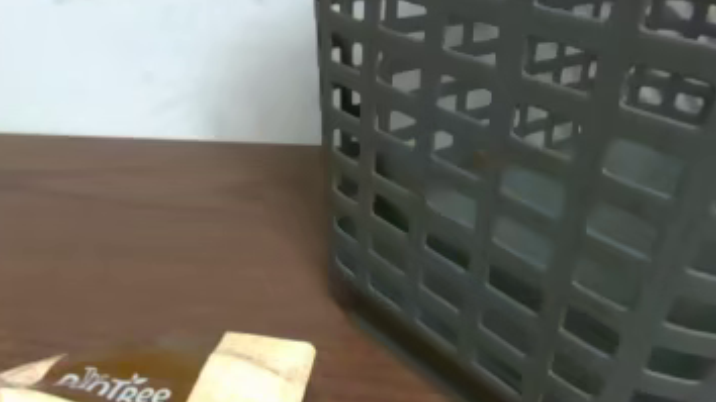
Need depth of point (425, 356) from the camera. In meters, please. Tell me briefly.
The depth of point (425, 356) is 0.366 m.
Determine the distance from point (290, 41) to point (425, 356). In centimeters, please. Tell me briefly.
As the crow flies, point (290, 41) to point (425, 356) is 32.9 cm.
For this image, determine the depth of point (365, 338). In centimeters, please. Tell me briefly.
Relative to the camera, point (365, 338) sits at a depth of 38.1 cm.
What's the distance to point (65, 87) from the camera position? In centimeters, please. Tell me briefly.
Point (65, 87) lies at roughly 58.6 cm from the camera.
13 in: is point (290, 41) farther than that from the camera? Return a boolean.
true
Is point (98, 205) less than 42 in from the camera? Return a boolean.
true
